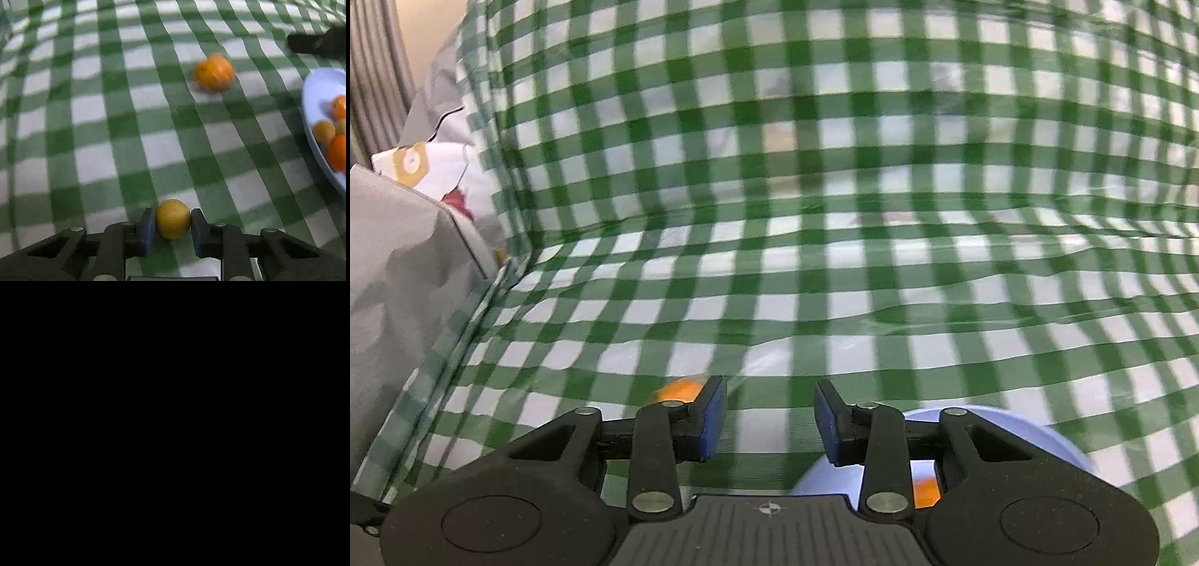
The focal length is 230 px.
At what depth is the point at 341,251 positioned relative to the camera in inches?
6.20

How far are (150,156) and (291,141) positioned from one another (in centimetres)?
14.6

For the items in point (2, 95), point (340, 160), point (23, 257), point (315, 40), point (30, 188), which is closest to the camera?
point (23, 257)

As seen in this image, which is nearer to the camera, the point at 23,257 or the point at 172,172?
the point at 23,257

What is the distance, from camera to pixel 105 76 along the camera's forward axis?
233 mm

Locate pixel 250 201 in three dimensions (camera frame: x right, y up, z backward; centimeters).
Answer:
(6.6, -5.1, -18.4)

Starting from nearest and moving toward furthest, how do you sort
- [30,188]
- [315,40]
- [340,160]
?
[315,40] < [30,188] < [340,160]

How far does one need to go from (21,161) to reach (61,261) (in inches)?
6.01

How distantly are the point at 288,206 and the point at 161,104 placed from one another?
0.15m

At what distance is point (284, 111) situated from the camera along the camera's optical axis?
23.9 centimetres

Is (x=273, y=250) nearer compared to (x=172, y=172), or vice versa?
(x=273, y=250)

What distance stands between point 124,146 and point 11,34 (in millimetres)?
299

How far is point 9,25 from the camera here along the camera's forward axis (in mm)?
258

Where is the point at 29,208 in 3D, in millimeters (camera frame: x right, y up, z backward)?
(-119, -54, -158)

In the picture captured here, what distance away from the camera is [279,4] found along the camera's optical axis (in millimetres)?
351

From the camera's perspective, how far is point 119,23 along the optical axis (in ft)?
0.95

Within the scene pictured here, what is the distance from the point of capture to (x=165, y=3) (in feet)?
1.04

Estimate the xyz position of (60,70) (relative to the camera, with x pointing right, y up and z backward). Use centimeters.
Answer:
(-12.9, 8.3, -23.4)

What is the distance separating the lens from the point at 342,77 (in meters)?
0.25

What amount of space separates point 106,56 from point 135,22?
8.5 centimetres

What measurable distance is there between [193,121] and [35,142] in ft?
0.50

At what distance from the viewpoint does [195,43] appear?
0.896 ft
